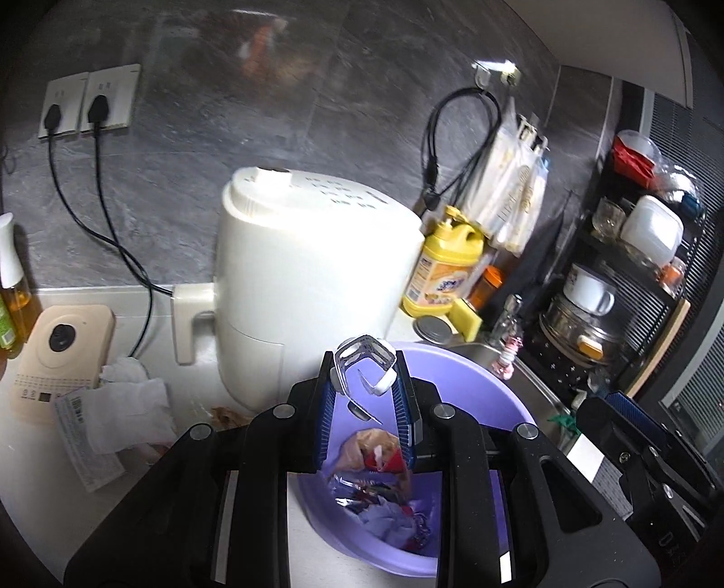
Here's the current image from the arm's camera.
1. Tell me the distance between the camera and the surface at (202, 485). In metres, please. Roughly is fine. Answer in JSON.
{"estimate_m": 0.04}
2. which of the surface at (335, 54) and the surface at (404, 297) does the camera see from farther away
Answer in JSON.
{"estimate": "surface at (404, 297)"}
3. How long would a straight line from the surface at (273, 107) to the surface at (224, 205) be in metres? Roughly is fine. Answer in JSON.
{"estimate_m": 0.20}
